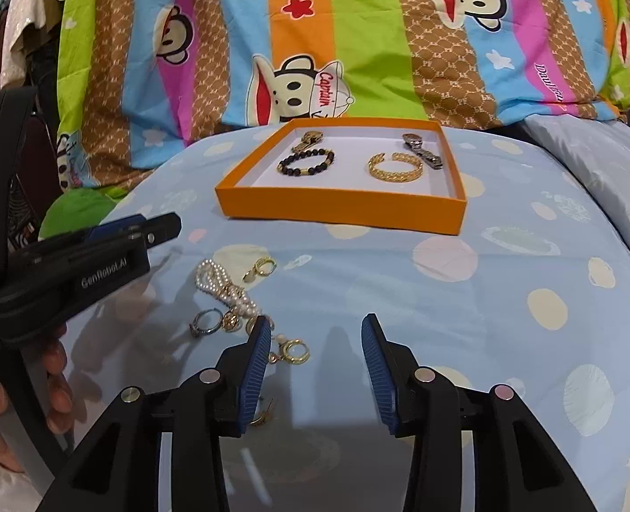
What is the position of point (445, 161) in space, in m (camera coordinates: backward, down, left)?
(-0.251, -0.098, -0.136)

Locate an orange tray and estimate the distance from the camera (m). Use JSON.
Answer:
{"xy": [341, 212], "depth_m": 0.206}

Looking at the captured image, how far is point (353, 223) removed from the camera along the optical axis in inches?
8.23

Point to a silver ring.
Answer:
[206, 324]

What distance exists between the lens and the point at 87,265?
8.1 centimetres

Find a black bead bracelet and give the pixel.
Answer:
(306,163)

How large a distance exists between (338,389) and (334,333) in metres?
0.03

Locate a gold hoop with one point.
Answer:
(294, 351)

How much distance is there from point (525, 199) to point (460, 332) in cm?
18.0

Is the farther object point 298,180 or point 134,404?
point 298,180

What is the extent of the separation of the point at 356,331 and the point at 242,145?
0.35 metres

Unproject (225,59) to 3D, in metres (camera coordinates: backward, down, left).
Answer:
(-0.480, -0.446, 0.204)

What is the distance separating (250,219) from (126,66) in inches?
20.95

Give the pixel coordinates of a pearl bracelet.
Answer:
[221,284]

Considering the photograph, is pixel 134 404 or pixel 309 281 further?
pixel 309 281

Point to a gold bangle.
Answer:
(396, 167)

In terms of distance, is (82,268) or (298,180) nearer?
(82,268)

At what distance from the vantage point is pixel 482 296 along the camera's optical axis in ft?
0.48

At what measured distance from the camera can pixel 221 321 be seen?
0.541 feet

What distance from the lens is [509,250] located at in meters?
0.17

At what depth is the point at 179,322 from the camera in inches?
6.66

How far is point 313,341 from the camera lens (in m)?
0.15

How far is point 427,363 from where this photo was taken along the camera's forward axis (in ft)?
0.41
